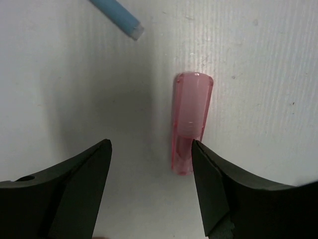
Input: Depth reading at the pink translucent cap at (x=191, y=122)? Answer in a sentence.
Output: It's roughly 15.1 centimetres from the lens.
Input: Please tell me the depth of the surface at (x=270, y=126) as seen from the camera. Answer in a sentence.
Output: I'd estimate 16.1 centimetres.
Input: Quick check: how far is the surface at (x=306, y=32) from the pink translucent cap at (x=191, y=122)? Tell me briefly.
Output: Straight line: 10.6 centimetres.
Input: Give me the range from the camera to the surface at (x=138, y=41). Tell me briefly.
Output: Maybe 14.3 centimetres.
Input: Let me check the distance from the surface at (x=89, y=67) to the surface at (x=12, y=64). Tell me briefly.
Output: Just about 6.1 centimetres.
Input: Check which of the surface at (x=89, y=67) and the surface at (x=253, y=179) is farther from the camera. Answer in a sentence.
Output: The surface at (x=89, y=67), it's more distant.
